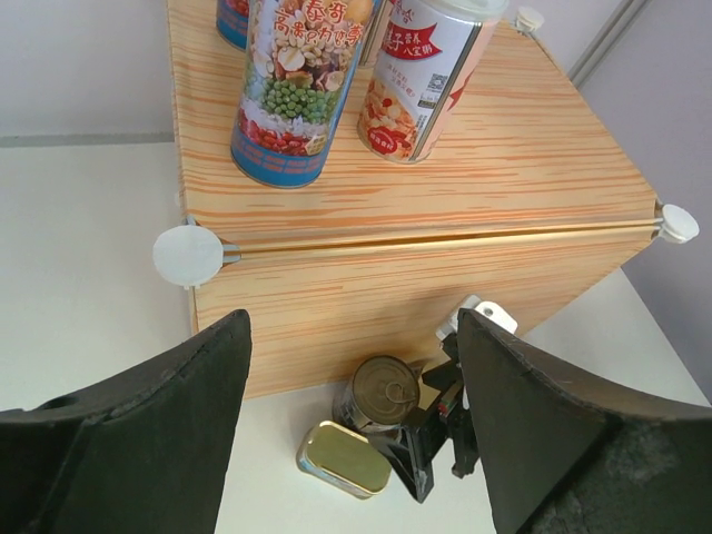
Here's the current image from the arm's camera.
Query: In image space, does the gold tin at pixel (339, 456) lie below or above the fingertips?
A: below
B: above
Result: A
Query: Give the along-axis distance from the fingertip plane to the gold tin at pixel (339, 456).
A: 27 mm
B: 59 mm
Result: B
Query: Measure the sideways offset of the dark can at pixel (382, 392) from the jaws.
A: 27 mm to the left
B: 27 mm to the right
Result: B
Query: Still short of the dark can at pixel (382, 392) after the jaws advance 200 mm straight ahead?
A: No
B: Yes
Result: A
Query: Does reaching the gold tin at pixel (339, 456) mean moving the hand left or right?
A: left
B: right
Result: A
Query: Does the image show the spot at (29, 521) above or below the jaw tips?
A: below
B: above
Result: A
